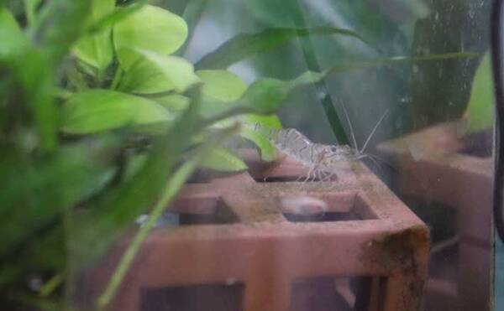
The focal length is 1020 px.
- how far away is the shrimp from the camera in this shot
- It's 0.375 meters away.
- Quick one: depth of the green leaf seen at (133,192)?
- The depth is 0.264 meters.
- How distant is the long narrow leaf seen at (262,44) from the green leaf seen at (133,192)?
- Straight line: 0.099 meters.
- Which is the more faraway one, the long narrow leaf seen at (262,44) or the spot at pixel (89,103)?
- That's the long narrow leaf seen at (262,44).
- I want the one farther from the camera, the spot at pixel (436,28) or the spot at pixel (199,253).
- The spot at pixel (436,28) is more distant.
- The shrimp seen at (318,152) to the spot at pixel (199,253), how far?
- Roughly 0.090 meters.
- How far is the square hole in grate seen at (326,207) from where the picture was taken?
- Estimated at 0.342 meters.
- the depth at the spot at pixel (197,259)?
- The camera is 0.301 meters from the spot at pixel (197,259).
